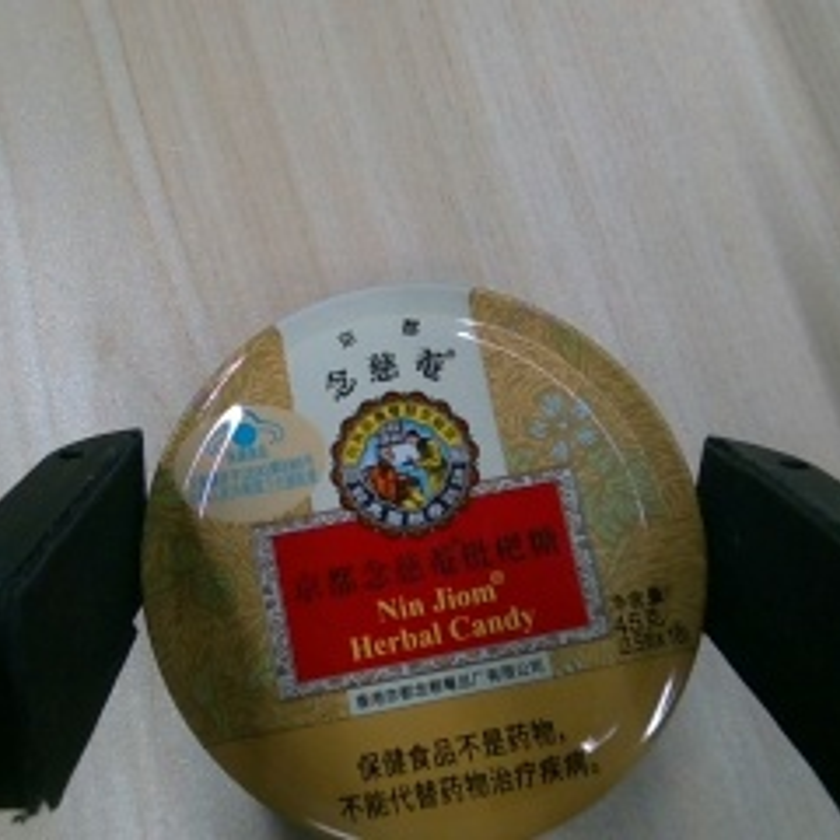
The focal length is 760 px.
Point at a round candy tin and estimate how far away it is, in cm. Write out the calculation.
Pixel: (421, 554)
Opposite edges: (145, 561), (701, 561)
Size in the image = 701 − 145 = 556 px
Physical size ≈ 5.8 cm
Depth = focal length × physical size / size in the image = 760 × 5.8 / 556 = 7.9 cm
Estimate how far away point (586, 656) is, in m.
0.079
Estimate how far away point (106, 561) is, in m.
0.079
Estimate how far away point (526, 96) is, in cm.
12.9
